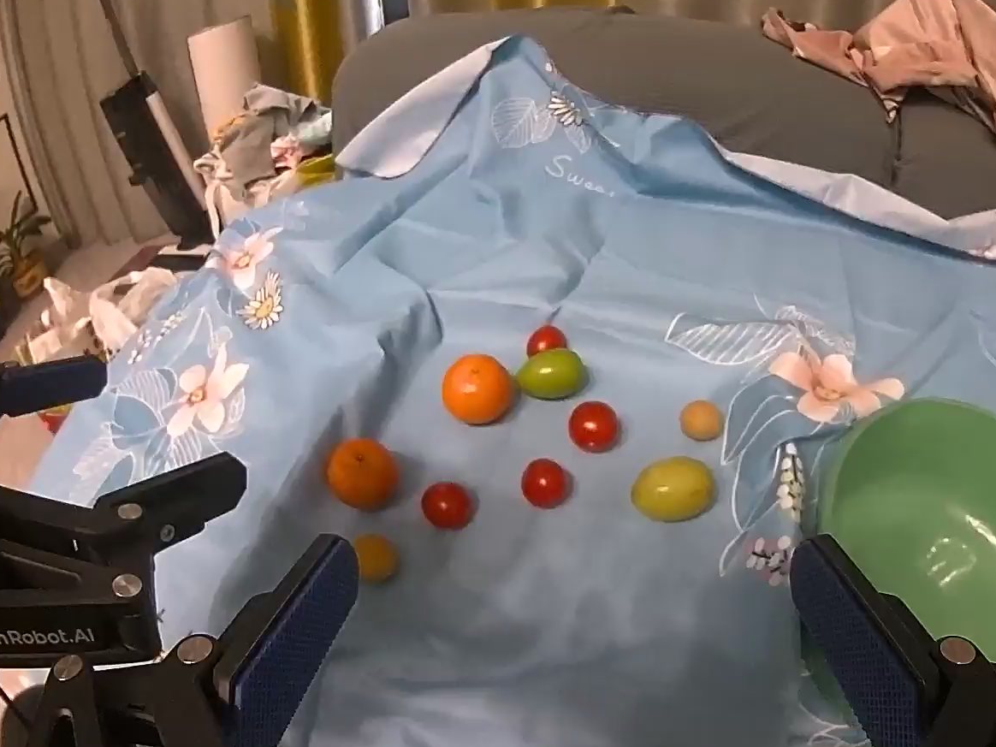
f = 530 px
[INFO] estimated width of the yellow-green tomato at (674, 489): 0.05 metres
[INFO] the blue flowered cloth at (575, 709) / the bright red fruit at (542, 481) distance: 0.13 metres
[INFO] farther of the bright red fruit at (542, 481) and the blue flowered cloth: the bright red fruit
